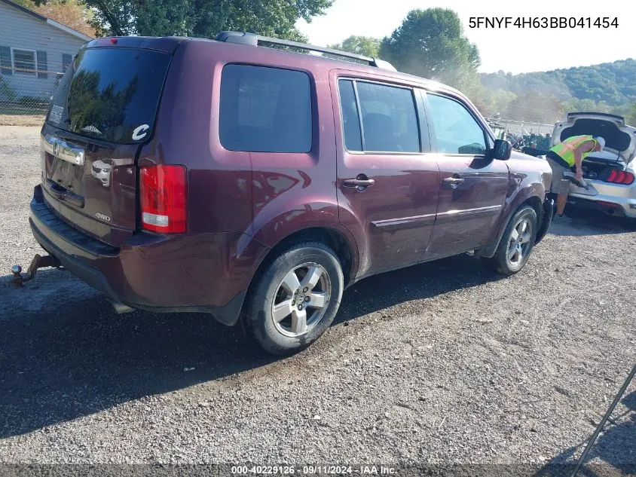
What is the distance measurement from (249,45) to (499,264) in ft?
11.7

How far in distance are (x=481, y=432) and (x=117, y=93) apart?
2.84 metres

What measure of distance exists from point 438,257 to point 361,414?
6.85 feet

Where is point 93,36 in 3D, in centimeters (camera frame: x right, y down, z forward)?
(-1310, -1176, 3079)

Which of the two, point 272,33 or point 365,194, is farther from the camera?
point 272,33

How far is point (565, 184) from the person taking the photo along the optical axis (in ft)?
29.0

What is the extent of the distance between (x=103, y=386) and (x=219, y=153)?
4.96 ft

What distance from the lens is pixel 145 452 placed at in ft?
8.46

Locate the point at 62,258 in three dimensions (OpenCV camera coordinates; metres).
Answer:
(-1.59, 0.13, 3.29)

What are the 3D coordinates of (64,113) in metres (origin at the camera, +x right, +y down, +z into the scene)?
(-1.68, -0.83, 3.51)

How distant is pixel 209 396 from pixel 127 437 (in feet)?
1.75

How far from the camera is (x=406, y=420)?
9.89ft

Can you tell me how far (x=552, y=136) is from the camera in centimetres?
1037

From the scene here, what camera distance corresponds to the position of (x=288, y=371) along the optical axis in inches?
136

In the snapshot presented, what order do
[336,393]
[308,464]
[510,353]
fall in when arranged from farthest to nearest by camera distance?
[510,353]
[336,393]
[308,464]

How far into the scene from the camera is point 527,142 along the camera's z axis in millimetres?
19537

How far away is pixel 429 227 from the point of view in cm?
440

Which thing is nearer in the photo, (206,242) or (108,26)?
(206,242)

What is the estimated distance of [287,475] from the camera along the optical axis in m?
2.52

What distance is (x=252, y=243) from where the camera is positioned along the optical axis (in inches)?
122

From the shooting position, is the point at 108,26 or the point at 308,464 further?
the point at 108,26

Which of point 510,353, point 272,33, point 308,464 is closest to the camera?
point 308,464

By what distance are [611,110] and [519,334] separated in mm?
47138
